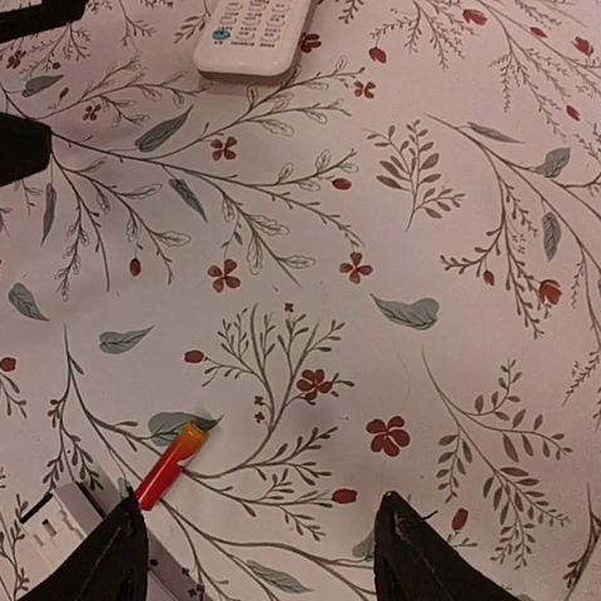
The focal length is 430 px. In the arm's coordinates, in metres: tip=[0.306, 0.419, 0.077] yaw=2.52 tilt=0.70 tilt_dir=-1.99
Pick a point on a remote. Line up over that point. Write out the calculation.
Remote: pixel (249, 38)
Where the gripper would land: (287, 471)
Error right in the image ~ -0.006 m
Error up in the image ~ 0.192 m
Image right, in the arm's axes = (cos(yaw), sin(yaw)) = (cos(2.52), sin(2.52)) = (-0.813, 0.582)
Image up, in the arm's axes = (-sin(yaw), cos(yaw)) = (-0.582, -0.813)
Move = error right * image right + error up * image up = -0.006 * (-0.813, 0.582) + 0.192 * (-0.582, -0.813) = (-0.107, -0.160) m
New position = tip + move = (0.306, 0.419) + (-0.107, -0.160) = (0.199, 0.259) m
Distance to move = sqrt((-0.107)**2 + (-0.160)**2) = 0.192 m
Lined up to begin with (within 0.02 m)? 0.192 >= 0.02, so no
